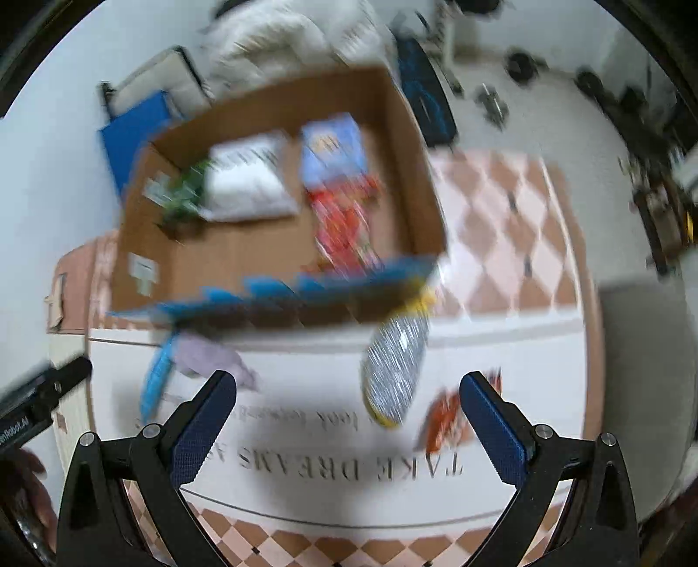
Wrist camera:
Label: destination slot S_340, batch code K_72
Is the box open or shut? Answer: Open
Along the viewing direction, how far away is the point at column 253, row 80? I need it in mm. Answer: Depth: 568 millimeters.
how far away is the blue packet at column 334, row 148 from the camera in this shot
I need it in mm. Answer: Roughly 264 millimeters.
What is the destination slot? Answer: S_340
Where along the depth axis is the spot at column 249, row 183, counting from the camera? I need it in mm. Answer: Looks like 267 millimeters.
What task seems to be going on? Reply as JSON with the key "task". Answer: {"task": "moving packaged items between the table and a box"}
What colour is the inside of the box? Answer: Brown
